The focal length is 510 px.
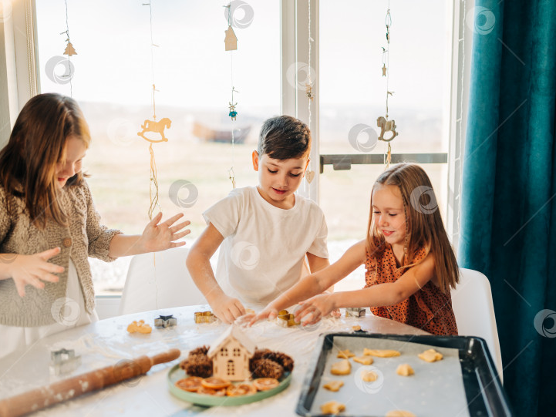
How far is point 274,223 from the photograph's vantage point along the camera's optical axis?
71.1 inches

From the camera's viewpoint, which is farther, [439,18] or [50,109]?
[439,18]

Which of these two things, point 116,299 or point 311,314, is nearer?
point 311,314

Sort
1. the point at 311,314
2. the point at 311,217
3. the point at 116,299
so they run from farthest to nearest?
the point at 116,299, the point at 311,217, the point at 311,314

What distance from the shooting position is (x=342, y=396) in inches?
35.0

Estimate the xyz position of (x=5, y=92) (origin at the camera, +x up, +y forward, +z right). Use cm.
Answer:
(45, 202, -107)

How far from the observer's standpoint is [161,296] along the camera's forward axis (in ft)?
6.09

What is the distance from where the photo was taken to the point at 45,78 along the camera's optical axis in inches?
82.9

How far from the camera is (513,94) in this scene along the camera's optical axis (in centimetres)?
196

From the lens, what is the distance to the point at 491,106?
1.91 metres

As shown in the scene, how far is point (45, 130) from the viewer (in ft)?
4.27

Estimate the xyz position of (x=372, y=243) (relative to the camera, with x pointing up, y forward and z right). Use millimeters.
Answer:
(-118, 1686, 315)

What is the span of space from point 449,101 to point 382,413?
1.68m

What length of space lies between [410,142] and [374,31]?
49cm

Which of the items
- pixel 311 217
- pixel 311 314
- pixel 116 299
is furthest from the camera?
pixel 116 299

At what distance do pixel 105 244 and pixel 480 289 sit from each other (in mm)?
1191

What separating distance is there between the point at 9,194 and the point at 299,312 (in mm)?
786

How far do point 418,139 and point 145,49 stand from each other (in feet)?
3.95

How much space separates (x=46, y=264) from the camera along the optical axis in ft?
3.62

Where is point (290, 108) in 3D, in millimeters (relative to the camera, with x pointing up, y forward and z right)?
(425, 2161, 53)

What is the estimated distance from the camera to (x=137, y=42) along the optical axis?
2.06m

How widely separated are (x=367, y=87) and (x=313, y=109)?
0.24 m

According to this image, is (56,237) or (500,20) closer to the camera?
(56,237)
